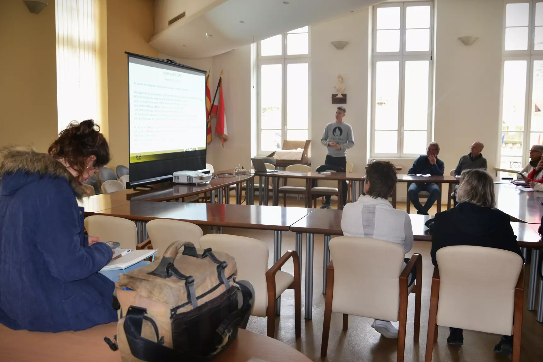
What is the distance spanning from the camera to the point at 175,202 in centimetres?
449

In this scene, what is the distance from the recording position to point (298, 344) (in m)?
3.12

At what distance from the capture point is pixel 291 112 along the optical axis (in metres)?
10.1

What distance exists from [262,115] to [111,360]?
9.12 meters

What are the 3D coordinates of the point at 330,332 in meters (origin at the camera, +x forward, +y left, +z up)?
(3.31, -0.42, -1.07)

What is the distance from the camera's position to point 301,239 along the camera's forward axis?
3.66 m

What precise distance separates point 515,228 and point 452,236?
825 mm

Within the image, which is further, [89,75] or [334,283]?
[89,75]

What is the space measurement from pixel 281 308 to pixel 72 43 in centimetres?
577

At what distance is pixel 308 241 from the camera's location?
11.5 feet

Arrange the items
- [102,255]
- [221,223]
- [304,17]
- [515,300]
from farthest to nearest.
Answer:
1. [304,17]
2. [221,223]
3. [515,300]
4. [102,255]

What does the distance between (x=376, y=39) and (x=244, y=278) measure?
785 centimetres

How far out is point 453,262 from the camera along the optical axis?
254 centimetres

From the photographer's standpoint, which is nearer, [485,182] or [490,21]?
[485,182]

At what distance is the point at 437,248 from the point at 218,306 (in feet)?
6.60

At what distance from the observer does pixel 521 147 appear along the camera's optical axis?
9219 millimetres

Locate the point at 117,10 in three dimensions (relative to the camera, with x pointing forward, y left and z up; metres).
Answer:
(8.01, 2.63, 2.91)

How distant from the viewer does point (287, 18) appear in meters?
7.18

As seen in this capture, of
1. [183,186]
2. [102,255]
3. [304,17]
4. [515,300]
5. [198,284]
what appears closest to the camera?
[198,284]

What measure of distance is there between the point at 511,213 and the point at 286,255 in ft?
7.17

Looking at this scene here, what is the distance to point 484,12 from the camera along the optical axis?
8.79 meters

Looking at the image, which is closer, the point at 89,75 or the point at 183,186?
the point at 183,186

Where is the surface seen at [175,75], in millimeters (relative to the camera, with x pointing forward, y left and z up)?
(5892, 1203, 1322)
